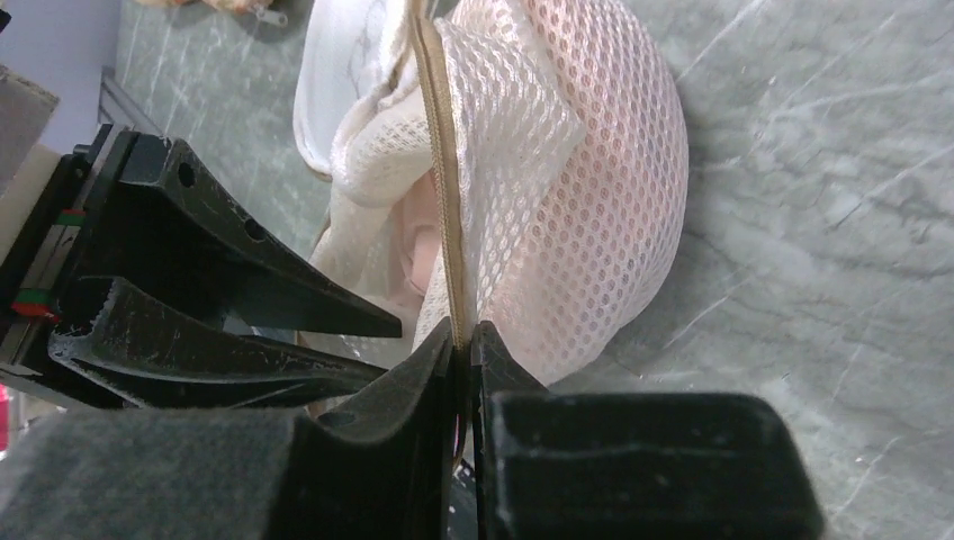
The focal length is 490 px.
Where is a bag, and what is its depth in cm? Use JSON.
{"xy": [502, 158], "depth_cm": 11.5}
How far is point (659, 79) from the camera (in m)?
0.146
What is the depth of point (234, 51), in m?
0.396
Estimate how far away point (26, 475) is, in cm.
3.2
